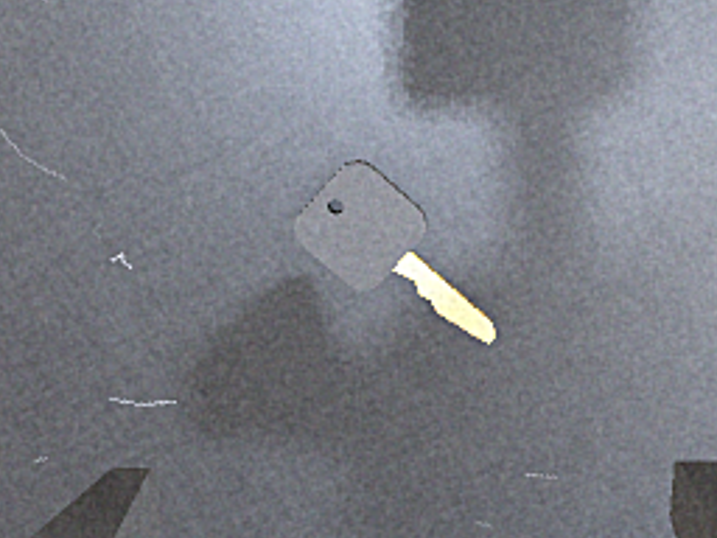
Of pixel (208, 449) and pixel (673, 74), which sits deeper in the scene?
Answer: pixel (208, 449)
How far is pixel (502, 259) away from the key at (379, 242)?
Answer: approximately 1.3 inches
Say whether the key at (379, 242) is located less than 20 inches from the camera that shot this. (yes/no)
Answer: yes
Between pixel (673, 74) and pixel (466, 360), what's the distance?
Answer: approximately 3.6 inches
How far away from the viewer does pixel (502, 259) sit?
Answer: approximately 8.7 inches
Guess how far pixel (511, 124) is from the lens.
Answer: approximately 8.2 inches
